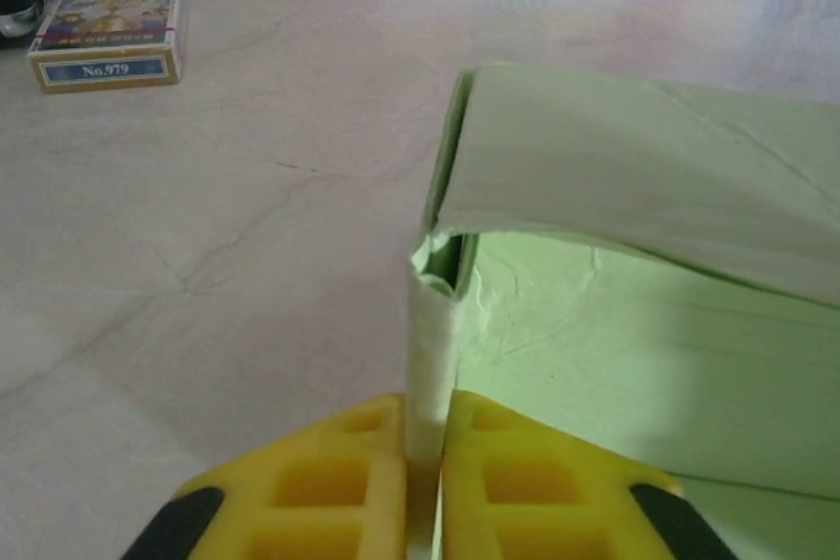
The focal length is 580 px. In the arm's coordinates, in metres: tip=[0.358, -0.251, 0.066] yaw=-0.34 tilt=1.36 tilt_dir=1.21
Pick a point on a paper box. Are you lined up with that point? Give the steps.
Paper box: at (661, 173)
Spot straight below the gripper: (423, 428)
Gap right in the picture ~ 0.023 m
Gap up in the picture ~ 0.002 m
Picture right, in the arm's axes = (cos(yaw), sin(yaw)) = (cos(-0.34), sin(-0.34)) = (0.943, -0.333)
Picture up, in the arm's axes = (-sin(yaw), cos(yaw)) = (0.333, 0.943)
Move = gap right * picture right + gap up * picture up = 0.023 * (0.943, -0.333) + 0.002 * (0.333, 0.943) = (0.022, -0.006) m
New position = tip + move = (0.358, -0.251) + (0.022, -0.006) = (0.380, -0.257) m
Length of the move = sqrt(0.022**2 + (-0.006)**2) = 0.023 m
Lined up (within 0.02 m)? 0.023 >= 0.02, so no
